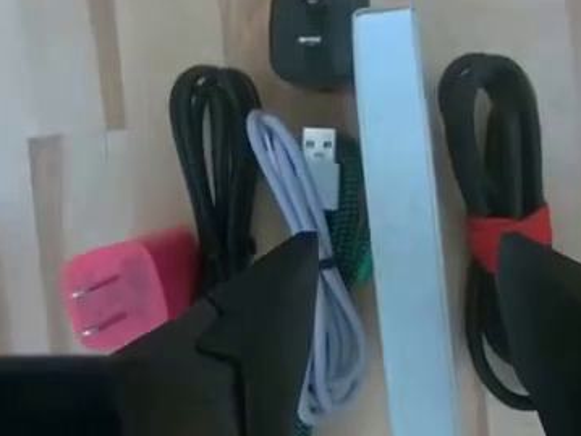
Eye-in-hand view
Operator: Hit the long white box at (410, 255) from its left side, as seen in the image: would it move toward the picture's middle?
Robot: no
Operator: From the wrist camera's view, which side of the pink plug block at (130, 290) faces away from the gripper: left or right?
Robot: left
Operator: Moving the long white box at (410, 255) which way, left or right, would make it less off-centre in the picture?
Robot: left
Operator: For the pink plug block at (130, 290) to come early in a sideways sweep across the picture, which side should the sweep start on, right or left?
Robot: left
